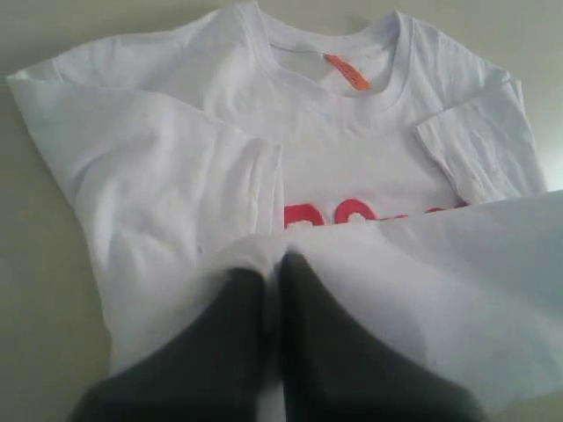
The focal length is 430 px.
From the camera, how far is the T-shirt at 177,185?
Its depth is about 279 mm.
Please estimate how far point 62,210 lies from the T-shirt at 177,185.
They're about 67 mm apart.
Depth reading at point 164,248?
It's 263 mm away.
